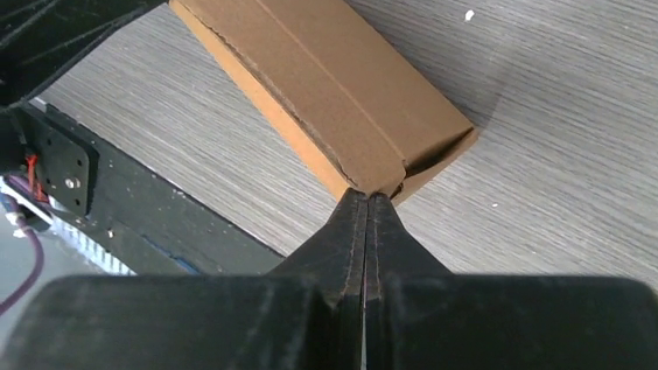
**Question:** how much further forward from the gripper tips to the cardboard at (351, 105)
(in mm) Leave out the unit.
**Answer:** 34

